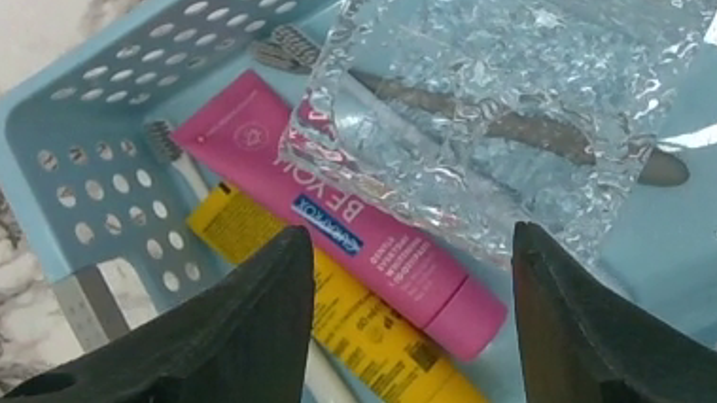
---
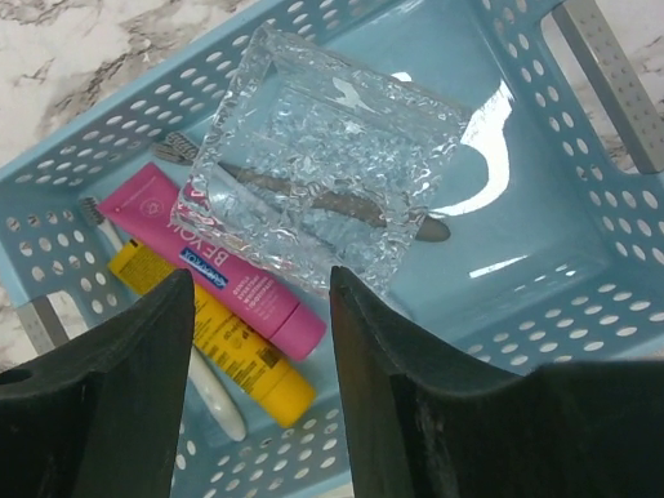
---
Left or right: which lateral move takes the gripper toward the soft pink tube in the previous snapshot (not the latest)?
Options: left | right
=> left
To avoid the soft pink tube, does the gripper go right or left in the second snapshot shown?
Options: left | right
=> right
